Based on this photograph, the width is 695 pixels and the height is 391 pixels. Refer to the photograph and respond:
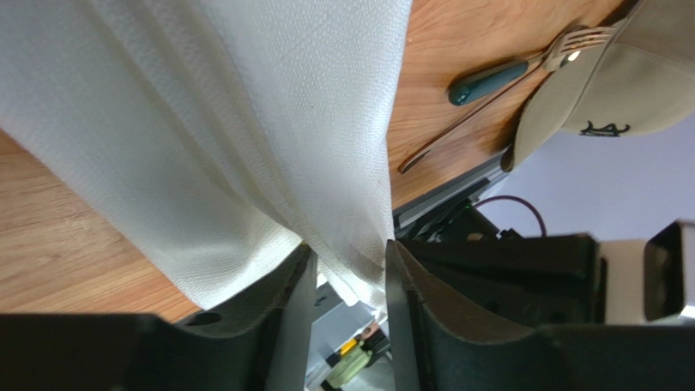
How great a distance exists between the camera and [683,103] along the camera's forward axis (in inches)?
13.75

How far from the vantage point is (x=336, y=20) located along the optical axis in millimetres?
93

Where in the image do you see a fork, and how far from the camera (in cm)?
[497,75], 21.6 cm

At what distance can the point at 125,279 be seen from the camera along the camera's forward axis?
0.13 metres

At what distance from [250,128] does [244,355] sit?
0.193 feet

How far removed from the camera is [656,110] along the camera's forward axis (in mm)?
359

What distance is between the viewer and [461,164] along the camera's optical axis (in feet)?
1.19

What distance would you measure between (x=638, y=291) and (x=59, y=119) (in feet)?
0.79

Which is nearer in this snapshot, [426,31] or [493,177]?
[426,31]

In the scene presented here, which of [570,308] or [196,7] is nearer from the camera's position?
[196,7]

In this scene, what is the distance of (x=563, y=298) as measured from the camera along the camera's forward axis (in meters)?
0.18

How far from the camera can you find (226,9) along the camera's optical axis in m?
0.07

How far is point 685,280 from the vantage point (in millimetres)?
149

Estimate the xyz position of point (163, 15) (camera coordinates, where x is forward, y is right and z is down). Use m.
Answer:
(0.066, -0.033, -0.032)

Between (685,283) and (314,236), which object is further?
(685,283)

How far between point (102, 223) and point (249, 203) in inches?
1.62

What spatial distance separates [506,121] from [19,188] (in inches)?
14.72

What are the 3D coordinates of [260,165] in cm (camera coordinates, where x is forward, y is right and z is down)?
(10.0, -2.3, -0.8)
